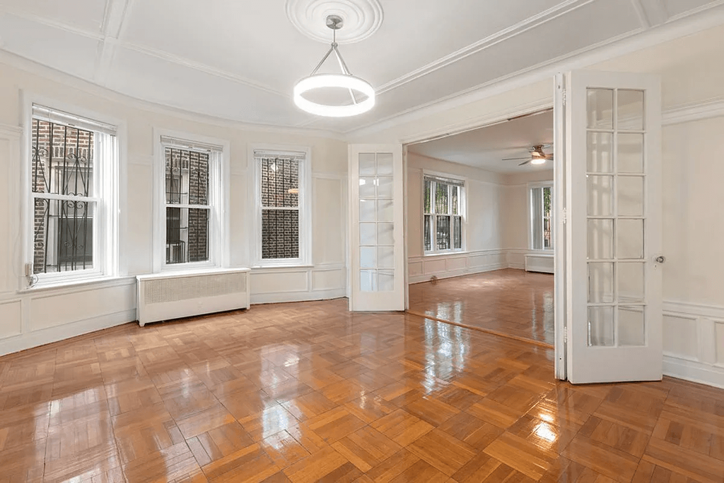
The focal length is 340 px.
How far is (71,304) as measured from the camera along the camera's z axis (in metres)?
3.68

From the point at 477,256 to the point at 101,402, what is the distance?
330 inches

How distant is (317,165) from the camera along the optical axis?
5574 mm

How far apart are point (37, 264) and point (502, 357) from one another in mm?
4668

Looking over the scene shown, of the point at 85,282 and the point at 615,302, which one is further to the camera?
the point at 85,282

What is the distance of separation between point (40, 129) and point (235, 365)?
319 centimetres

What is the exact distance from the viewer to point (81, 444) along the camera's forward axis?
182 centimetres

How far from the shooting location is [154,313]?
4.21 meters

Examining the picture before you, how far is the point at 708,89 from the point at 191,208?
5530mm

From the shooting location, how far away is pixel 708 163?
2541 mm

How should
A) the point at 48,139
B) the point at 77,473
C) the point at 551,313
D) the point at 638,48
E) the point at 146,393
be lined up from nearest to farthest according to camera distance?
the point at 77,473 < the point at 146,393 < the point at 638,48 < the point at 48,139 < the point at 551,313

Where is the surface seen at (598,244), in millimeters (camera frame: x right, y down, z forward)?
(1807, 25, 2625)

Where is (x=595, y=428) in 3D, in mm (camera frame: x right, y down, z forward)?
(1321, 1058, 1938)

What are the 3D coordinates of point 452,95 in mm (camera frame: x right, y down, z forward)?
(1076, -1738, 4094)

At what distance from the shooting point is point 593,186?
265cm

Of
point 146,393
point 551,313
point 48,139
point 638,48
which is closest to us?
point 146,393

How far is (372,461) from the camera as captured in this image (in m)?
1.68

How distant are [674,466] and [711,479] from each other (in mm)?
123

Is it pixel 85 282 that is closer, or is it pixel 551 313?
pixel 85 282

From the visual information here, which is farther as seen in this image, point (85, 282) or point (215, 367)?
point (85, 282)

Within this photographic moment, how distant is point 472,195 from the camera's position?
8.89 meters

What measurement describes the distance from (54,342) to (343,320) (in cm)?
304

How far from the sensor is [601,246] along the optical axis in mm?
2623
